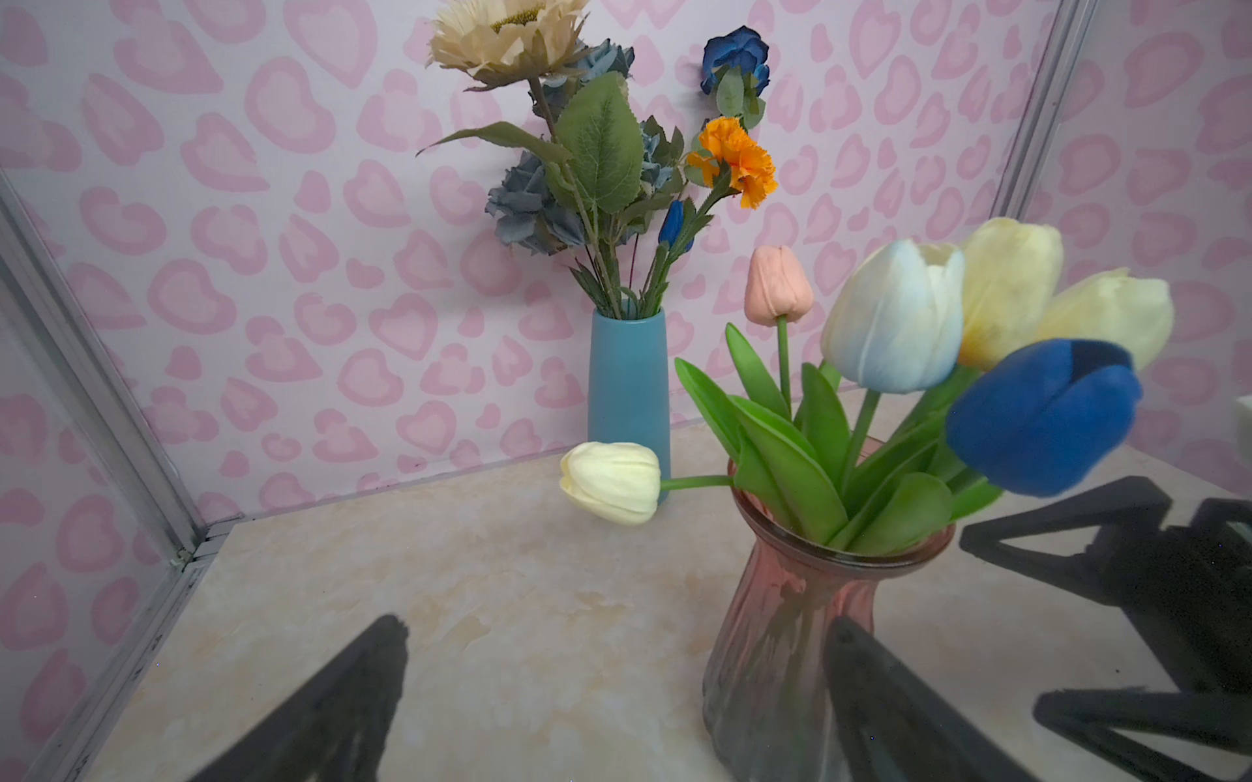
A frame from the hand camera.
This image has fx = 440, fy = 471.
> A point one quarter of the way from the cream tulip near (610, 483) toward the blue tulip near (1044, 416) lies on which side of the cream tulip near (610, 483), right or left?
Right
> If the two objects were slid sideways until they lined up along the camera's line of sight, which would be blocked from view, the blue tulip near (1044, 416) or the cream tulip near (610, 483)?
The cream tulip
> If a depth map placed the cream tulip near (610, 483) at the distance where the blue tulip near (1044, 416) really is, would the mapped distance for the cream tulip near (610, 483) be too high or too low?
Too low
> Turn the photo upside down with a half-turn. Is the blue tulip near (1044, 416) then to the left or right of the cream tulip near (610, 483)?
Left
